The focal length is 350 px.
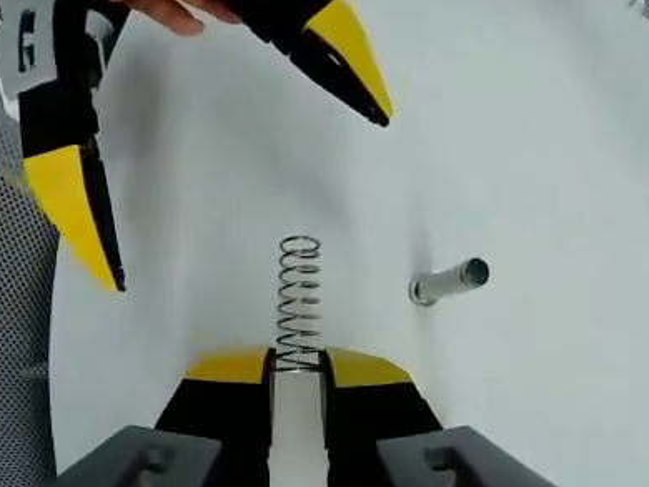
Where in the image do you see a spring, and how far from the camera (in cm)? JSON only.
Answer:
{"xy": [300, 290], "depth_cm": 17.8}

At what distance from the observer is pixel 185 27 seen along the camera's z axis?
0.478 feet

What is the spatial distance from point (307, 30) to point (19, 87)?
0.097 m

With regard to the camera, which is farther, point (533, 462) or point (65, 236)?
point (533, 462)

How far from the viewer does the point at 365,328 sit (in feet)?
0.576

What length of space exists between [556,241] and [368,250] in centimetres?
13.6

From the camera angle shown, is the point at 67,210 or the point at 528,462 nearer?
the point at 67,210

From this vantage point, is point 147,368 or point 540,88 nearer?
point 147,368

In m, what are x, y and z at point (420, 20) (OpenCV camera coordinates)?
(0.087, -0.185, 0.249)

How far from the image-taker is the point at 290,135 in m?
0.204

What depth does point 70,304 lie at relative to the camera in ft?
0.525

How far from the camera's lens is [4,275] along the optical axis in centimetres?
14.4

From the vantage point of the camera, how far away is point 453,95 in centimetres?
22.7

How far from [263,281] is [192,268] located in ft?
0.126

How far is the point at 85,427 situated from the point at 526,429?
0.818ft

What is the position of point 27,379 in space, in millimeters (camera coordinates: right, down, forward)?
(-182, 94, 151)

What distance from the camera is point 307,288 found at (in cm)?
17.8

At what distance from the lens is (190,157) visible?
19.3 cm
